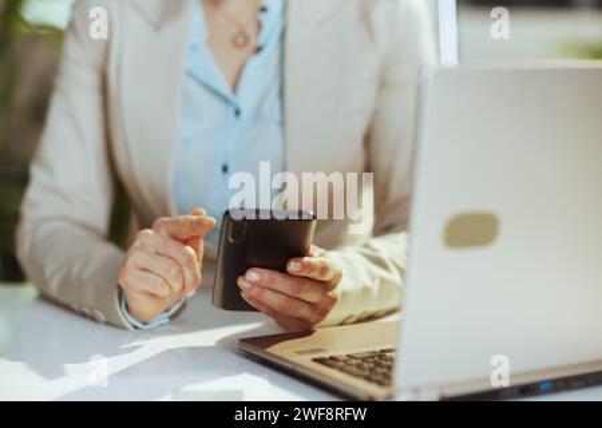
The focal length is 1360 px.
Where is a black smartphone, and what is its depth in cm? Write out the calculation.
Position in the image: (257, 248)
Opposite edges: (213, 288), (308, 211)
Size in the image = sqrt((308 - 213)^2 + (288 - 211)^2) = 122 px
Physical size ≈ 10.8 cm
Distance = focal length * physical size / size in the image = 1360 * 10.8 / 122 = 120.4 cm
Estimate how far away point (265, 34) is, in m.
1.598
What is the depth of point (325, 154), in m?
1.582
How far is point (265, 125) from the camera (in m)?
1.586
